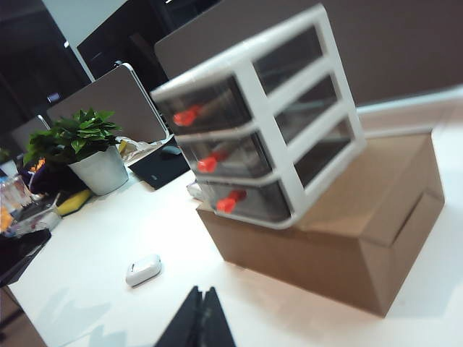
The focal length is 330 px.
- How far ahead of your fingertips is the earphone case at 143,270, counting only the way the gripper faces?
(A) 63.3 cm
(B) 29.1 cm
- (B) 29.1 cm
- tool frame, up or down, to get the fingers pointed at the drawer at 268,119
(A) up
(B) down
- (B) down
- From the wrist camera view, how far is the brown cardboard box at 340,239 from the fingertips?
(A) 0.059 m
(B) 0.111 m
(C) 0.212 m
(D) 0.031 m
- (C) 0.212 m
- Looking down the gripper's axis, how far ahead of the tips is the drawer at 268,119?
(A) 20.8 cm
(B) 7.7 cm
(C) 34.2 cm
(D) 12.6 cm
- (A) 20.8 cm
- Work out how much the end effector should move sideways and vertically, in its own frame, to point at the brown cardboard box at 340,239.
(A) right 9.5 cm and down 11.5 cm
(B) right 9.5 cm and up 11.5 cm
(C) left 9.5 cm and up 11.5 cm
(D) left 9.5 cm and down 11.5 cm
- (A) right 9.5 cm and down 11.5 cm
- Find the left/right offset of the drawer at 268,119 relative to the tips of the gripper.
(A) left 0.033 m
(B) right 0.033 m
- (B) right 0.033 m
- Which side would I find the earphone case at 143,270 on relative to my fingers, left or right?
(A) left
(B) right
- (A) left
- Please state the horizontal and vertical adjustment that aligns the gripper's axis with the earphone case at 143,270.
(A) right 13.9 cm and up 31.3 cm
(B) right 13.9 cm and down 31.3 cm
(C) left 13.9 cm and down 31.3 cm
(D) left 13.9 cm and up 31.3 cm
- (C) left 13.9 cm and down 31.3 cm
